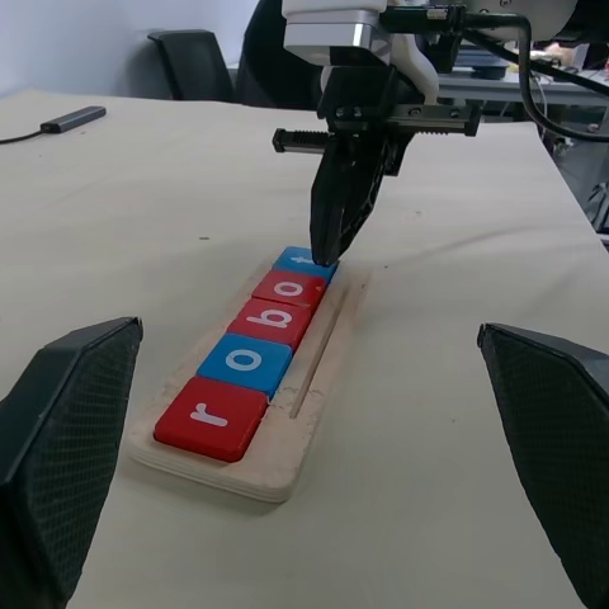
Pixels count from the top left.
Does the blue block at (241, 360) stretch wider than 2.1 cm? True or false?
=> true
